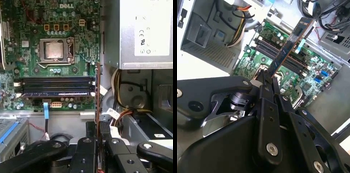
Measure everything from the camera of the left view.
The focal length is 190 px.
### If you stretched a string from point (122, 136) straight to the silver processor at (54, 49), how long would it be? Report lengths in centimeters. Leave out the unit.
22.3

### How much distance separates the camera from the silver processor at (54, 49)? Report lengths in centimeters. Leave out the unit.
36.0

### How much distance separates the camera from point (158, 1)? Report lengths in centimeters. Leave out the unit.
22.0

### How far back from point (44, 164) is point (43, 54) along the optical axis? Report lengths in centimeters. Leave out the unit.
25.6

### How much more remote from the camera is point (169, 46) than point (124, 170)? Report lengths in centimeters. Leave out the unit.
14.5

